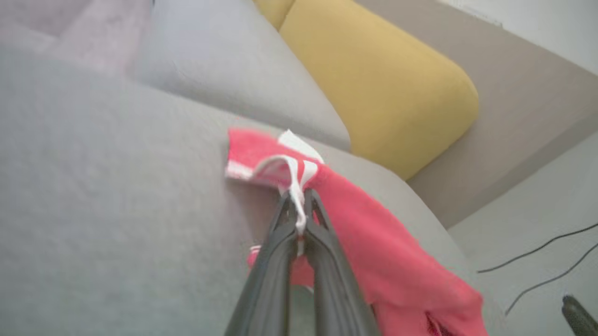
- Report the depth value at the spot at <222, 307>. Measure in mm.
= 139
- How much is the distance from the spot at <242, 248> to the spot at <523, 78>? Measure in mm.
= 981
- I need to know which is nearer the camera, the spot at <523, 78> or the spot at <282, 33>.
= spot at <523, 78>
- Which one is closer up, the spot at <243, 30> or the spot at <91, 248>?
= spot at <91, 248>
